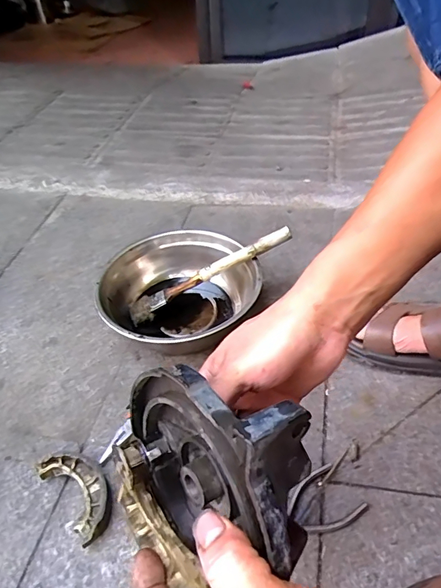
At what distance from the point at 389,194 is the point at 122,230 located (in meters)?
0.653

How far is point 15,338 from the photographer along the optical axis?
26.78 inches

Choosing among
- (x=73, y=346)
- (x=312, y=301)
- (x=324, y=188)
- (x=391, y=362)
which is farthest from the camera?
(x=324, y=188)

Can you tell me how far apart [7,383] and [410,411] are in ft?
1.828

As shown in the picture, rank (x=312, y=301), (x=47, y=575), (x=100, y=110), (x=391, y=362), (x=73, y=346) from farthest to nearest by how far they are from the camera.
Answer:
(x=100, y=110) → (x=73, y=346) → (x=391, y=362) → (x=47, y=575) → (x=312, y=301)

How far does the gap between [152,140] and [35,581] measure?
3.267 ft

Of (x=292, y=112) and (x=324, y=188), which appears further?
(x=292, y=112)

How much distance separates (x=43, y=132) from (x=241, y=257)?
32.85 inches

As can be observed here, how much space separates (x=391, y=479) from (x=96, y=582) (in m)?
0.338

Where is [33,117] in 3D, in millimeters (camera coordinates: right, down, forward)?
(-549, -520, 1277)

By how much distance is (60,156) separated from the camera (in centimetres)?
107.4

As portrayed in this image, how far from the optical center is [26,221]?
0.911 metres

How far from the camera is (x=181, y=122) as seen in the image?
1.218 meters

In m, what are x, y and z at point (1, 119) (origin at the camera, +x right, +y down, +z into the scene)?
(-0.645, -0.513, 1.276)

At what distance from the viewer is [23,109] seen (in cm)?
130.3

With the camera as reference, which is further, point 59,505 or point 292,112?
point 292,112

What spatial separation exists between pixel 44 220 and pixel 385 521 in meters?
0.819

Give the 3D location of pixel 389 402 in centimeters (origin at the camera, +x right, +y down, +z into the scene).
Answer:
(21.7, 14.0, 55.0)

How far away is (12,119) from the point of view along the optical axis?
1264 mm

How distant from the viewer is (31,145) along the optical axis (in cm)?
112.6

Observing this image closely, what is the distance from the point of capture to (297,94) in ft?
4.450

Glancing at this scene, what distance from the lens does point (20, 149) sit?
43.47 inches

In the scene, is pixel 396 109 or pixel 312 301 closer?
pixel 312 301
